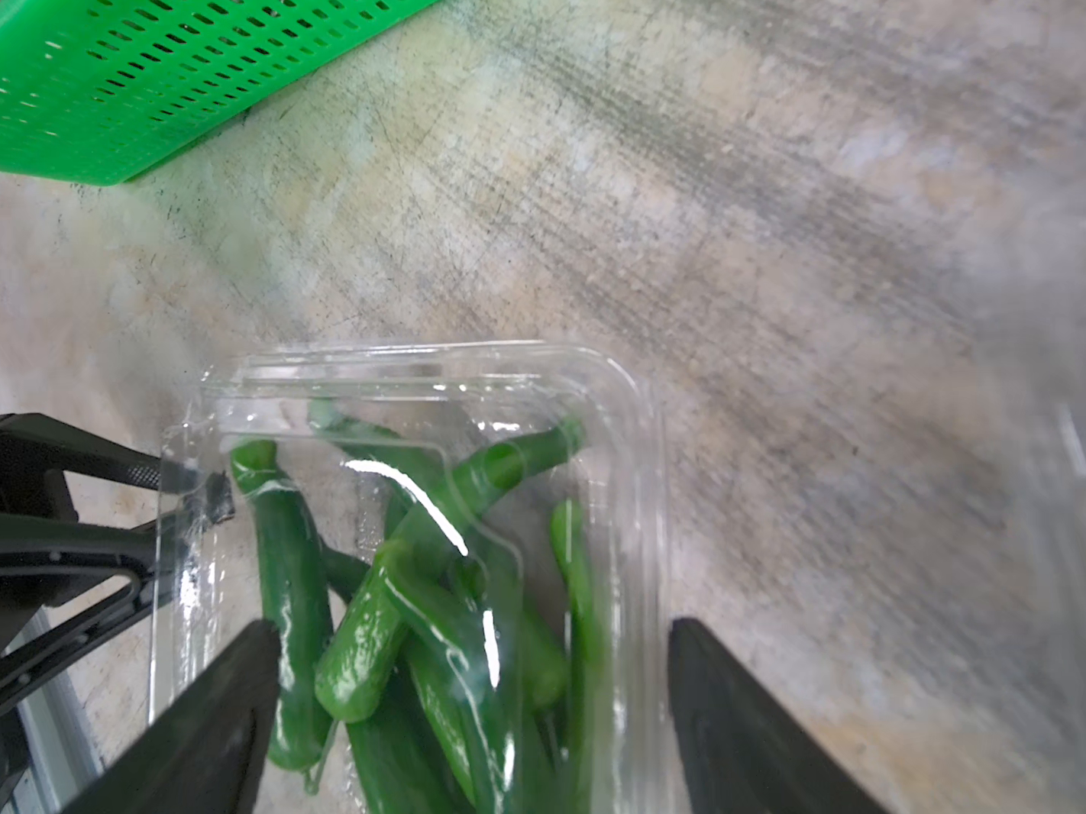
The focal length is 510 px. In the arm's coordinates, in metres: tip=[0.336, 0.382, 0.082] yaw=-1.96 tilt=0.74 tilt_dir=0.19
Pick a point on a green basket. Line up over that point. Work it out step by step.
Green basket: at (53, 52)
Spot straight below the gripper: (576, 575)
Gap right in the image: about -0.144 m
Gap up in the image: about 0.152 m
Image right, in the arm's axes = (cos(yaw), sin(yaw)) = (cos(-1.96), sin(-1.96)) = (-0.379, -0.925)
Image up, in the arm's axes = (-sin(yaw), cos(yaw)) = (0.925, -0.379)
Move = gap right * image right + gap up * image up = -0.144 * (-0.379, -0.925) + 0.152 * (0.925, -0.379) = (0.195, 0.076) m
Target = tip + move = (0.336, 0.382) + (0.195, 0.076) = (0.531, 0.458) m
Length of the move = sqrt(0.195^2 + 0.076^2) = 0.209 m
Lined up before moving (within 0.02 m)? 0.209 >= 0.02, so no
